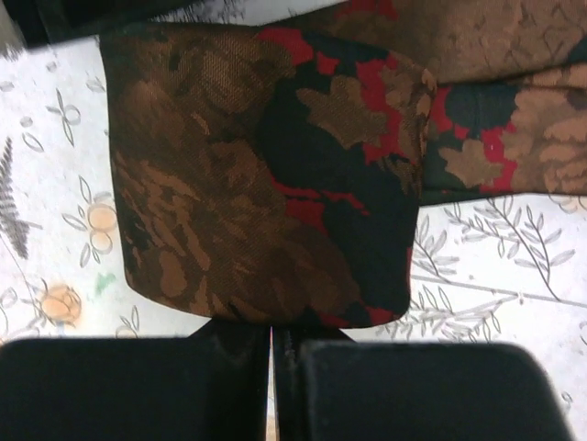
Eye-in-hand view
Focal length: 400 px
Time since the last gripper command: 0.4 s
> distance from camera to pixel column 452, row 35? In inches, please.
5.0
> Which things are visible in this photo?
Patterned fabric item with a strap, black gripper jaws, plant-print surface
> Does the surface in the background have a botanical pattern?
Yes, the background surface is decorated with a pattern of leaves and plants.
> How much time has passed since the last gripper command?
0.4 s
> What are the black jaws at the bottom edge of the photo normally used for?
They are normally used for gripping and holding objects.
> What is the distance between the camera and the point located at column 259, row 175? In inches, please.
3.8
